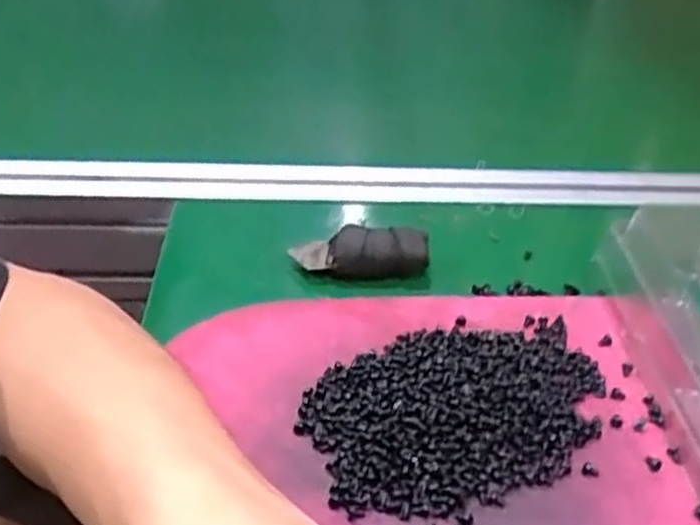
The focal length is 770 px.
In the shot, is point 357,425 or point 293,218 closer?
point 357,425

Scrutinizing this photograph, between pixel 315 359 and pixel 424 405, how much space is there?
0.056m

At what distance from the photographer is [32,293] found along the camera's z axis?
1.050 feet

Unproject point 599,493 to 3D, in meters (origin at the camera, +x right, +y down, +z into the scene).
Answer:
(0.097, 0.089, 0.297)

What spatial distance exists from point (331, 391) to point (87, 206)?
0.243 metres

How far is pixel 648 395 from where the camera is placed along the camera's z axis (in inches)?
13.17

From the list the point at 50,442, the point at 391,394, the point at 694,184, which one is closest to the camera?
the point at 50,442

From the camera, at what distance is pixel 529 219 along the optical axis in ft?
1.501

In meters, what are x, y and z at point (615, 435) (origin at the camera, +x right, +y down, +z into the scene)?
(0.109, 0.071, 0.315)

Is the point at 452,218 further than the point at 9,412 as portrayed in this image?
Yes

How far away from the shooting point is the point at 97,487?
0.216 m

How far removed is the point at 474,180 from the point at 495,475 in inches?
9.61

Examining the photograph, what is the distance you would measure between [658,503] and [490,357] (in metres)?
0.086

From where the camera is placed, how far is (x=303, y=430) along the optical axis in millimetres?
312

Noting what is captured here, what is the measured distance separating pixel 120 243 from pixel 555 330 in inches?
10.88

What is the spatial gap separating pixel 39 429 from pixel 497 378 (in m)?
0.178

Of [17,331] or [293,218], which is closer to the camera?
[17,331]

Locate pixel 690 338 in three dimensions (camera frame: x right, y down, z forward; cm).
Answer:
(15.1, 3.4, 34.0)

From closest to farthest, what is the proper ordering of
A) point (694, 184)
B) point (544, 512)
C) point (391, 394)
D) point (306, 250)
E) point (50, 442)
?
point (50, 442), point (544, 512), point (391, 394), point (306, 250), point (694, 184)

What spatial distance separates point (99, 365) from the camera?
0.850 ft

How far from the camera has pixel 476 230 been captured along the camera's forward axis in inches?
17.44

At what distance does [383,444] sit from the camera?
0.302m

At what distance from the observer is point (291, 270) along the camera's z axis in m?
0.413
